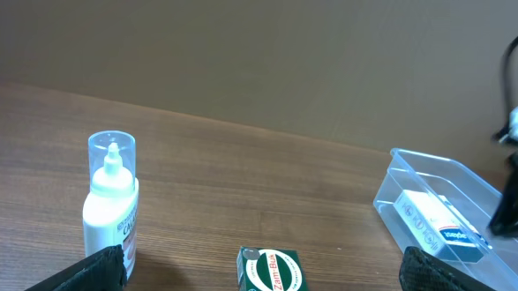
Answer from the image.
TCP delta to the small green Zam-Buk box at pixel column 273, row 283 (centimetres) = 0.8 right, 14.3 down, 11.2 forward
